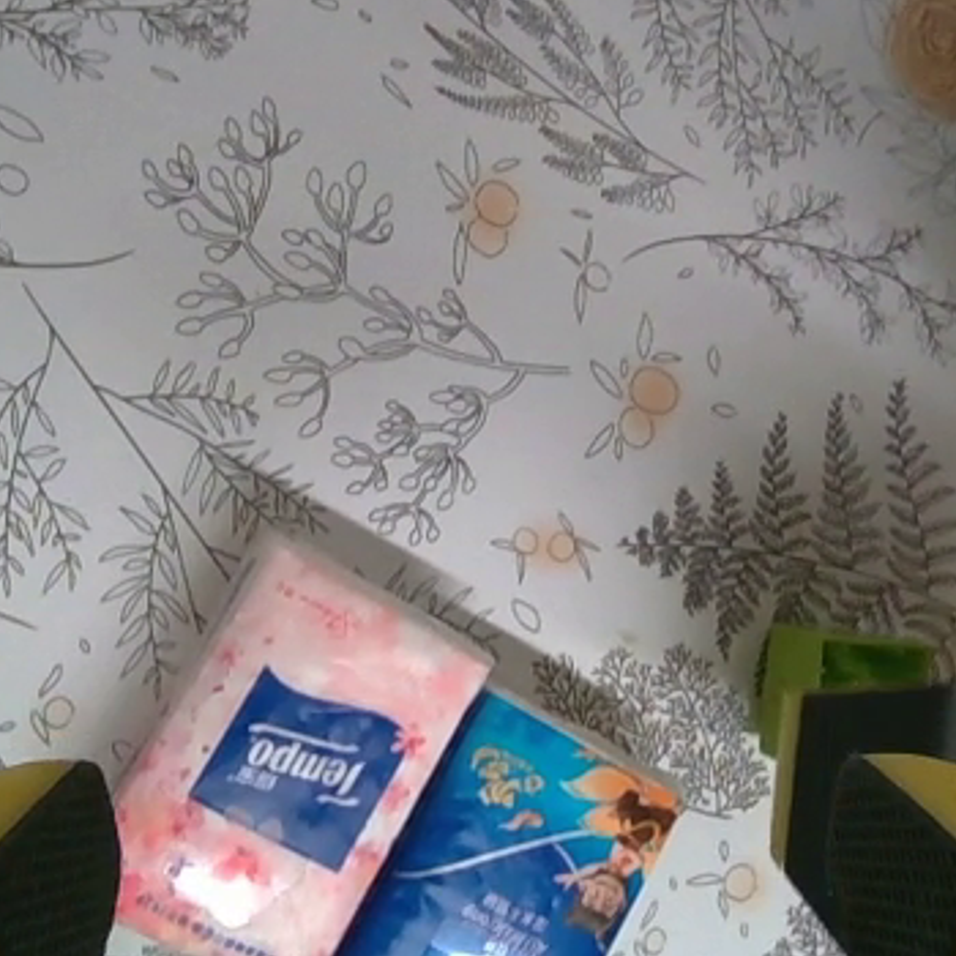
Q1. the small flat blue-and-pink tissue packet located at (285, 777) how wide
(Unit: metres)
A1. Something like 0.050 m.

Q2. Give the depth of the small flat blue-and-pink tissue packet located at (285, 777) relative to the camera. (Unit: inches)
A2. 7.8 in, roughly.

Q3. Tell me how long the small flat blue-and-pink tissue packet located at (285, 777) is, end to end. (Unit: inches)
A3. I'd guess 2.9 in.

